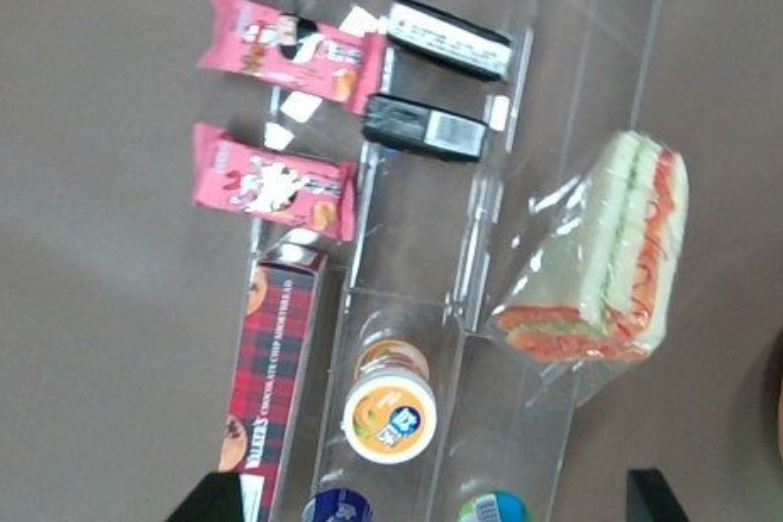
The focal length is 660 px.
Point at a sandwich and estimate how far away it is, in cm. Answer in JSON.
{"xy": [588, 300], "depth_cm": 29.6}
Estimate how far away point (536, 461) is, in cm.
57.8
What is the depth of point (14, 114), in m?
0.493
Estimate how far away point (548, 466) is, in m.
0.580
